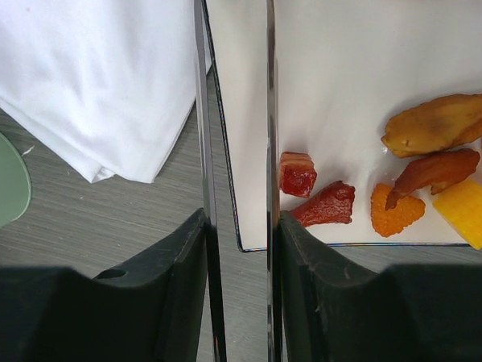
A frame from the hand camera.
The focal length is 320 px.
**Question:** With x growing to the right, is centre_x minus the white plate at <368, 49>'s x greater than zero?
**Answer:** no

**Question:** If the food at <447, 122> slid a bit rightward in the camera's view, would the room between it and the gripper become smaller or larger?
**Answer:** larger

